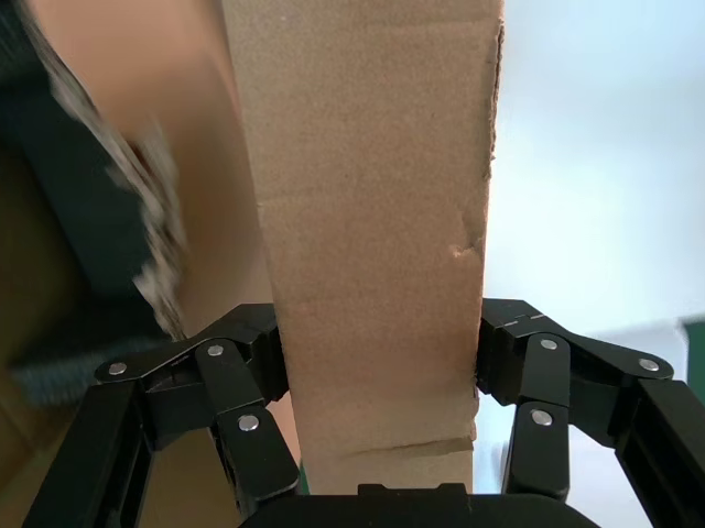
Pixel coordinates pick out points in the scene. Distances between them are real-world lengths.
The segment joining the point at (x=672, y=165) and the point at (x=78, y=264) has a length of fifty-seven centimetres.
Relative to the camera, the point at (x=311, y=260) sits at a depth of twelve centimetres.
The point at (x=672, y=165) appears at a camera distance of thirty-eight centimetres.
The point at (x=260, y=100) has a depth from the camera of eleven centimetres.
